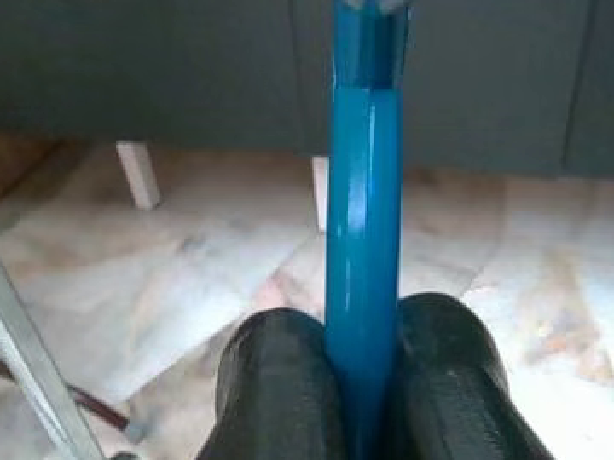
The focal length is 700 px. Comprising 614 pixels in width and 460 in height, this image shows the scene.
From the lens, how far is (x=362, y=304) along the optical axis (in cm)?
8.0

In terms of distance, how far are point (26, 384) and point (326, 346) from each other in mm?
435

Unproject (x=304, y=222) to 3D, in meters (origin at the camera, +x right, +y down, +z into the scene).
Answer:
(-0.004, -0.012, 1.304)

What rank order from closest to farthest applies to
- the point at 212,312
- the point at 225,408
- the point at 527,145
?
1. the point at 225,408
2. the point at 527,145
3. the point at 212,312

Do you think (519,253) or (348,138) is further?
(519,253)

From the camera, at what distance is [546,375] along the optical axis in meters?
0.96

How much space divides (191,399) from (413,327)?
3.151ft

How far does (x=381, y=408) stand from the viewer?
3.13 inches

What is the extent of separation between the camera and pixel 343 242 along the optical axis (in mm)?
82

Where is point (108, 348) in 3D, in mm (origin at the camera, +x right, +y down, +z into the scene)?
(-320, 192, 1102)

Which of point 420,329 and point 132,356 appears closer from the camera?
point 420,329

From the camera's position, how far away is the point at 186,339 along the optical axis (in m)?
1.10

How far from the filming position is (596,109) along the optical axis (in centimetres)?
89.9

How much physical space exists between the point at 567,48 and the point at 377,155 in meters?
0.87

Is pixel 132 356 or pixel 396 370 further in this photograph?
pixel 132 356

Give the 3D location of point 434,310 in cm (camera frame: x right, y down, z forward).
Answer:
(1.7, 1.1, 9.0)

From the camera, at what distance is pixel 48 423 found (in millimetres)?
488

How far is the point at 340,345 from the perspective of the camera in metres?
0.08

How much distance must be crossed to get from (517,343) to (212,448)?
1.01 m

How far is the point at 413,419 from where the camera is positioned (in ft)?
0.23

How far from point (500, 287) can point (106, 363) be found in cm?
64.0

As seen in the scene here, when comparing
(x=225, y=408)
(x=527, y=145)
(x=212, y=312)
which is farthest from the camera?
(x=212, y=312)
